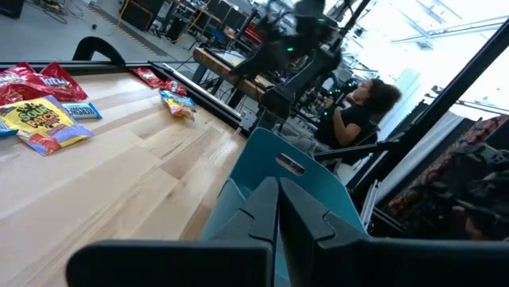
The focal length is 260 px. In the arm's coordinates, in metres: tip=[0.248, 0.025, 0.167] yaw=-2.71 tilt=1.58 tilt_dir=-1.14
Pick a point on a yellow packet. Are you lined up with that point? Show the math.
Yellow packet: at (50, 131)
Spot straight below the gripper: below the picture
Error right in the picture ≈ -0.208 m
Error up in the picture ≈ 0.213 m
Picture right, in the arm's axes = (cos(yaw), sin(yaw)) = (cos(-2.71), sin(-2.71)) = (-0.908, -0.418)
Picture up, in the arm's axes = (-sin(yaw), cos(yaw)) = (0.418, -0.908)
Move = error right · picture right + error up · picture up = -0.208 · (-0.908, -0.418) + 0.213 · (0.418, -0.908) = (0.278, -0.106) m
Goal = tip + move = (0.248, 0.025) + (0.278, -0.106) = (0.526, -0.081) m
Distance to move = √(0.278² + (-0.106)²) = 0.298 m
Lined up (within 0.02 m)? 0.298 ≥ 0.02, so no
